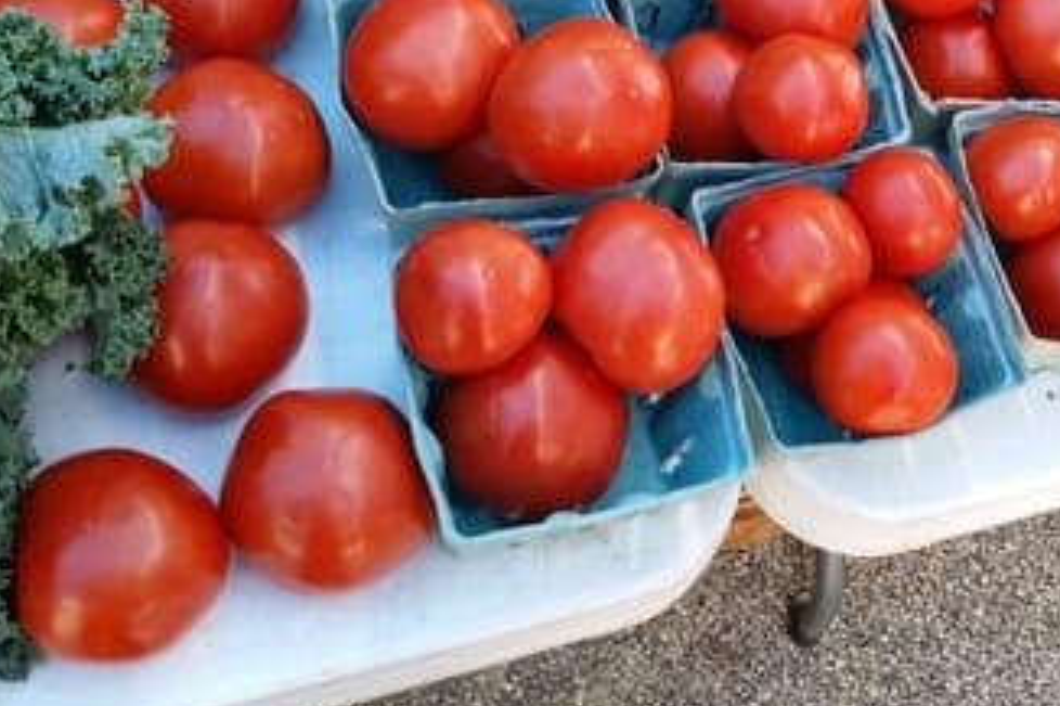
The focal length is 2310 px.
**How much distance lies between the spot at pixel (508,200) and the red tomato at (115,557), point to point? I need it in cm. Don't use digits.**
Twenty-two centimetres.

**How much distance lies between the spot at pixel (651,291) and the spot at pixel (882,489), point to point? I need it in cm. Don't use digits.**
Fifteen centimetres.

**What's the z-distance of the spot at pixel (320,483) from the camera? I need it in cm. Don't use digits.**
Ninety-one centimetres.

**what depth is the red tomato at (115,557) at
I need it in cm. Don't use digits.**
Eighty-eight centimetres.

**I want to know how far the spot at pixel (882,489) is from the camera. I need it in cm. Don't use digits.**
One hundred one centimetres.

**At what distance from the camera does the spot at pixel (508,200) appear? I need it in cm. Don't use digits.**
Ninety-nine centimetres.

